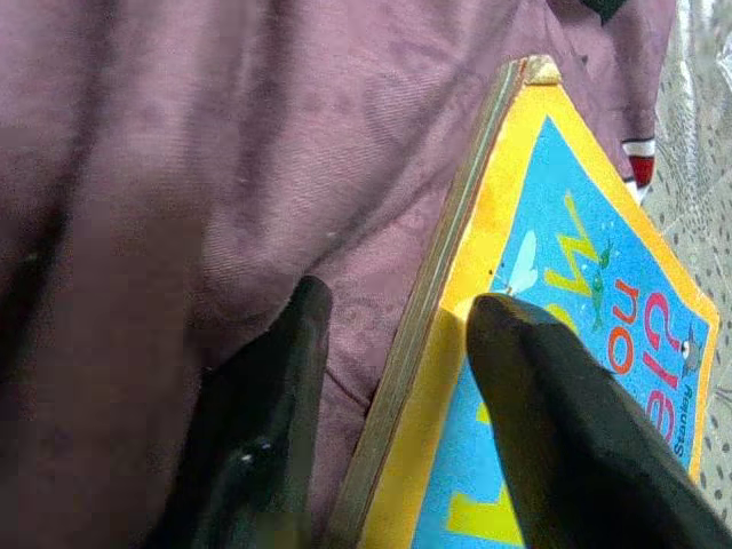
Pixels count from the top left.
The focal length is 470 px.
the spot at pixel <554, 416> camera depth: 63 mm.
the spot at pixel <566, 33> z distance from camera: 161 mm.
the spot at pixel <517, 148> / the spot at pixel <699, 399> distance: 137 mm.
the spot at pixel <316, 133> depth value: 71 mm.
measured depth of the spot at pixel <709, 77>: 301 mm.
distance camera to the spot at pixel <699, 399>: 184 mm.
